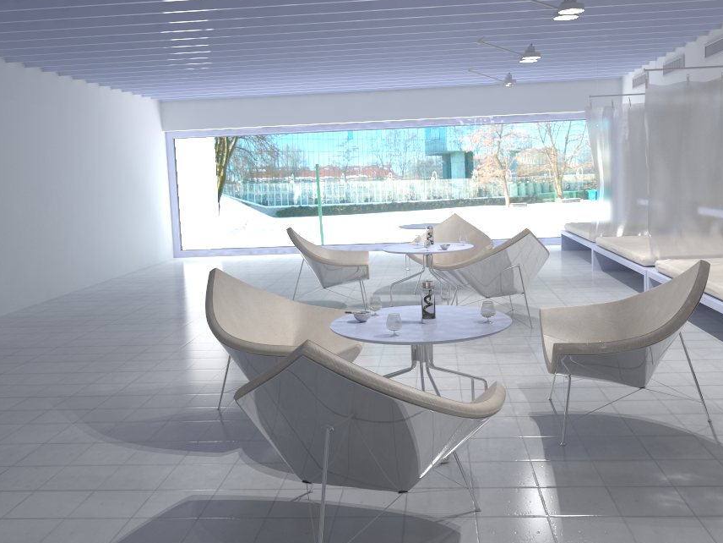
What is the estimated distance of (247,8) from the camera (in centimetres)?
578

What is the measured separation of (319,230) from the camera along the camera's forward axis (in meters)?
13.5

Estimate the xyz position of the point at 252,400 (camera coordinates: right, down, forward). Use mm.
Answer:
(-335, 397, 2330)

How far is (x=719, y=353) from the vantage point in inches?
184

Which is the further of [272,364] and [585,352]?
[272,364]

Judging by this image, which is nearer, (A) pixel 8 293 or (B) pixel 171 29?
(B) pixel 171 29

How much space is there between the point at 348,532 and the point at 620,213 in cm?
677

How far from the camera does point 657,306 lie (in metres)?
3.60

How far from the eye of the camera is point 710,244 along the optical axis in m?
6.29

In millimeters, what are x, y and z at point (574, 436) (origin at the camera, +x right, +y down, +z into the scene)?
(962, 740, 3381)

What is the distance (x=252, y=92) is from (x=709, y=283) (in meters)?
7.78

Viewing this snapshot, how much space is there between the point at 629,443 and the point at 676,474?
1.15 ft

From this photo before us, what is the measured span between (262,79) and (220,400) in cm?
650

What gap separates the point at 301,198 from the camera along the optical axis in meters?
13.4

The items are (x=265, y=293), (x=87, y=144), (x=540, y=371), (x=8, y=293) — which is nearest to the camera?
(x=265, y=293)

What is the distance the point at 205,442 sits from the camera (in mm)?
3525

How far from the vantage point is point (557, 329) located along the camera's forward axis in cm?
384

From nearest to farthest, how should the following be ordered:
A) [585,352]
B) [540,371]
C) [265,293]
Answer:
[585,352] < [265,293] < [540,371]

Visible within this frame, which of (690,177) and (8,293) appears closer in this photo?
(690,177)

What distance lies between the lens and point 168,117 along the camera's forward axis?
38.2ft

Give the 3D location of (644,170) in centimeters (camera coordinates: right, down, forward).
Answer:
(320, -114, 837)

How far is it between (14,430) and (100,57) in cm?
466

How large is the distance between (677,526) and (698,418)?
3.84ft
